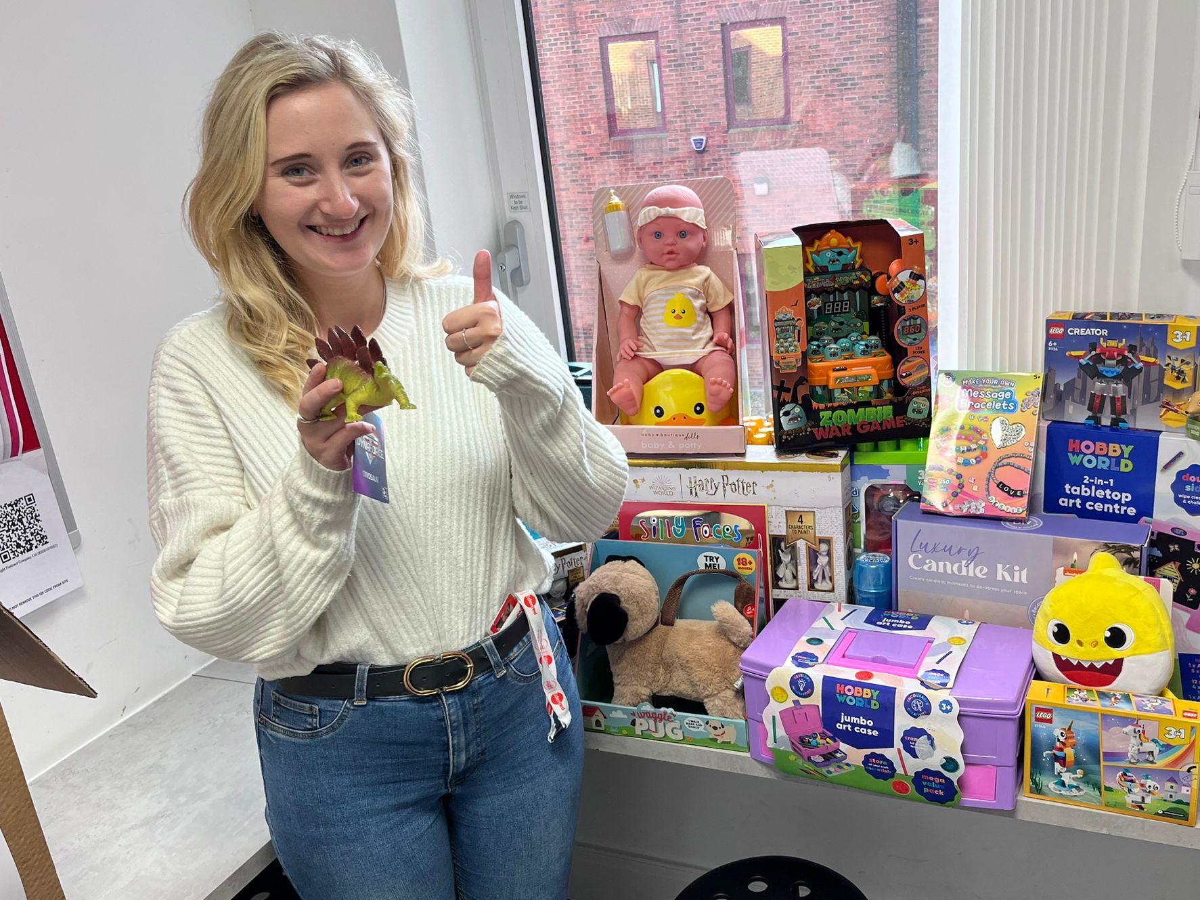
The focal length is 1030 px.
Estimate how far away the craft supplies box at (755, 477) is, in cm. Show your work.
Edge pixels: (619, 514), (850, 525)
Real size ~ 37.0 cm
Size in the image = sqrt((850 - 619)**2 + (525 - 514)**2) = 231 px
Depth = focal length * real size / size in the image = 1030 * 37.0 / 231 = 165.0 cm
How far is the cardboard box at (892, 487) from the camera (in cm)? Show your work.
Edge pixels: (892, 440), (881, 553)
Real size ~ 18.2 cm
Size in the image = sqrt((892 - 881)**2 + (553 - 440)**2) = 114 px
Depth = focal length * real size / size in the image = 1030 * 18.2 / 114 = 164.4 cm
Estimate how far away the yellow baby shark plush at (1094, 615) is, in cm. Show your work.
Edge pixels: (1032, 631), (1174, 631)
Real size ~ 17.9 cm
Size in the image = 1174 - 1032 = 142 px
Depth = focal length * real size / size in the image = 1030 * 17.9 / 142 = 129.8 cm
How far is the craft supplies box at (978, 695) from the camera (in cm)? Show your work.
Edge pixels: (741, 666), (1022, 708)
Real size ~ 36.5 cm
Size in the image = sqrt((1022 - 741)**2 + (708 - 666)**2) = 284 px
Depth = focal length * real size / size in the image = 1030 * 36.5 / 284 = 132.4 cm
